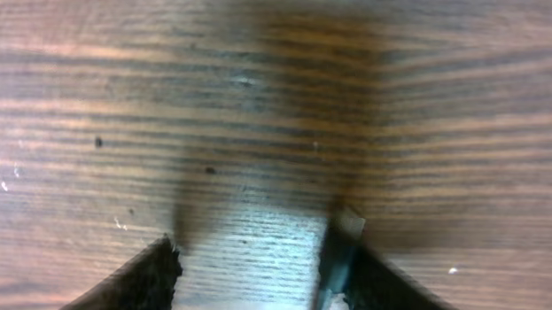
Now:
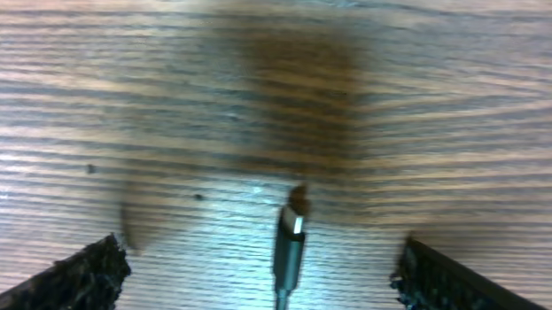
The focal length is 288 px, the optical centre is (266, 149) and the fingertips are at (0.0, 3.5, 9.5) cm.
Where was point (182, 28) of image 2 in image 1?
out of view
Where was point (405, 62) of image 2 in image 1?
[435, 11]
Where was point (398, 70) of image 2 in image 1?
[427, 21]
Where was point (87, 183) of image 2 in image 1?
[96, 158]
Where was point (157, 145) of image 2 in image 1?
[166, 116]
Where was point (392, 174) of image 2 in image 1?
[420, 141]
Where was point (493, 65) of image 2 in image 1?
[540, 9]
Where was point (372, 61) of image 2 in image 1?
[397, 12]
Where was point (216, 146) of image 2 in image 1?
[228, 115]
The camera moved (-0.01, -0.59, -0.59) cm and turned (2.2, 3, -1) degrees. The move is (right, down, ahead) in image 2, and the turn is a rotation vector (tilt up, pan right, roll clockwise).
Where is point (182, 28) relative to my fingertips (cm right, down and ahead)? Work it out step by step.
In image 1: out of view, so can't triangulate
Estimated depth ≈ 7.8 cm
Right of the camera = (x - centre x) * depth / focal length = (182 - 266) * 7.8 / 288 = -2.3 cm
Down from the camera = (y - centre y) * depth / focal length = (28 - 149) * 7.8 / 288 = -3.3 cm
Offset = (right, down, depth) - fingertips = (-2.3, -3.3, 7.8) - (0.0, 3.5, 9.5) = (-2.3, -6.8, -1.7) cm
Between the fingers? no
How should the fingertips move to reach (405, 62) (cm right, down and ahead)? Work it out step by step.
In image 1: (435, 11)
Lens distortion: small
Corrected for the turn = (435, 11) rotated by (-2.2, -3, 1) degrees = (415, 31)
Disparity in y = 31 - 62 = -31 px
Pixels from centre = 31 - 149 = -118 px
Depth = (focal length * move down - pixels from centre * move ahead) / disparity = (288 * (-0.59) - (-118) * (-0.59)) / (-31) = (-169.92 - 69.62) / (-31) = -239.54 / (-31) = 7.7 cm
Right of the camera = (x - centre x) * depth / focal length = (405 - 266) * 7.7 / 288 = 3.7 cm
Down from the camera = (y - centre y) * depth / focal length = (62 - 149) * 7.7 / 288 = -2.3 cm
Offset = (right, down, depth) - fingertips = (3.7, -2.3, 7.7) - (0.0, 3.5, 9.5) = (3.7, -5.8, -1.8) cm
Between the fingers? no
